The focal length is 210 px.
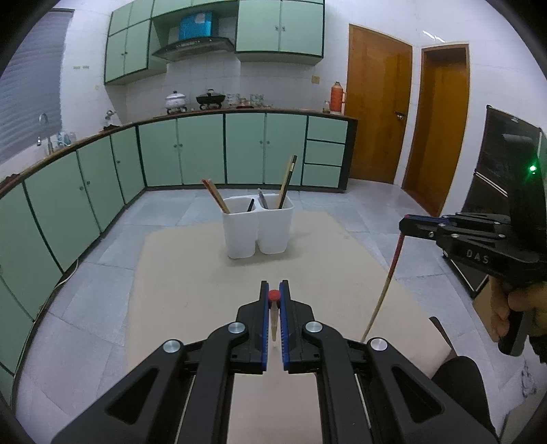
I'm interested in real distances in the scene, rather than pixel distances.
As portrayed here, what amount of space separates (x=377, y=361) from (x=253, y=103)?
200.7cm

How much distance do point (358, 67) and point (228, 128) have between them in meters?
1.640

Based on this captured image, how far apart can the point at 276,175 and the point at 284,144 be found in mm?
304

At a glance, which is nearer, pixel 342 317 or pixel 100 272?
pixel 342 317

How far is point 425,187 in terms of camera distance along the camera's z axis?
6.809ft

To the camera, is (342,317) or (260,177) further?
(260,177)

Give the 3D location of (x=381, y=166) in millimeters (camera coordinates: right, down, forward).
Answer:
(1412, -865, 2375)

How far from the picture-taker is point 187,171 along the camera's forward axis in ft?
6.223

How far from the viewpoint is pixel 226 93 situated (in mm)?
1890

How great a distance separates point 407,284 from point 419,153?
198.3 cm

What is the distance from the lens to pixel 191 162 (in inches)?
72.52

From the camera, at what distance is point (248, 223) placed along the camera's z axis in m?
0.418

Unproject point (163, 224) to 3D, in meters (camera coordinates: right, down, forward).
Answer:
(-0.853, -0.065, 1.475)

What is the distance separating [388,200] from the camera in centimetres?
202.7

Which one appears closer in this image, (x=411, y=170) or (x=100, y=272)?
(x=100, y=272)

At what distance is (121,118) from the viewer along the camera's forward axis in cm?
179.0

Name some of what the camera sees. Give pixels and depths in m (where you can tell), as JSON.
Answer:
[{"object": "white holder", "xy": [263, 227], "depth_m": 0.443}, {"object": "chopstick", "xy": [274, 321]}, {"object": "desk", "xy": [191, 273], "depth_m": 0.419}]

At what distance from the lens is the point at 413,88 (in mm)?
1679
